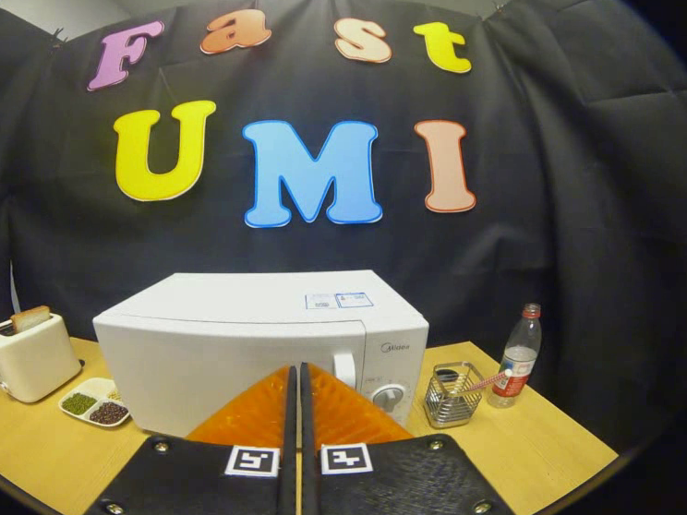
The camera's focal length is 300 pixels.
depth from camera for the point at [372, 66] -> The camera is 28.1in from the point at [372, 66].
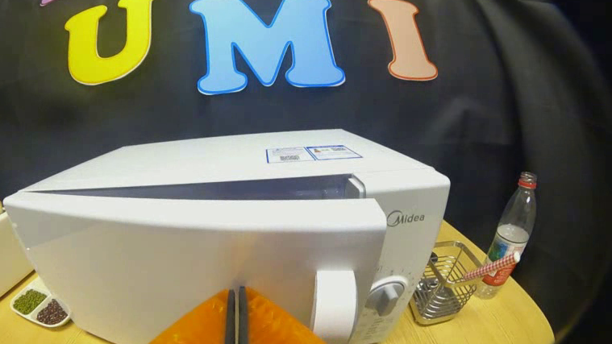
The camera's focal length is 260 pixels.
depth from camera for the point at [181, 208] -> The camera is 4.9in from the point at [181, 208].
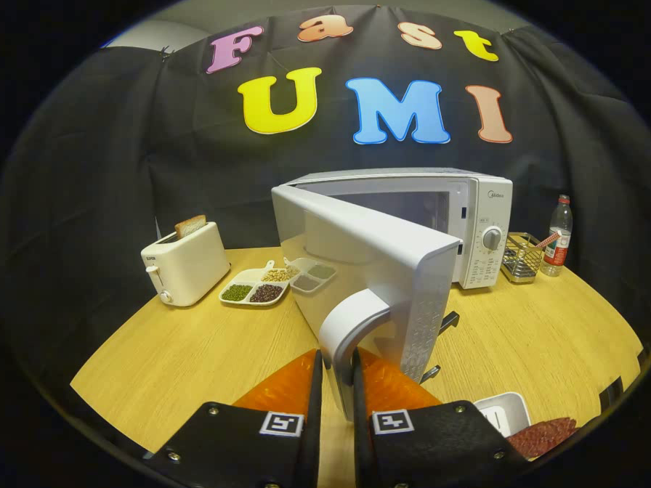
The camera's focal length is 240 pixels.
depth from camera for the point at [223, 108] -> The camera is 27.4in from the point at [223, 108].
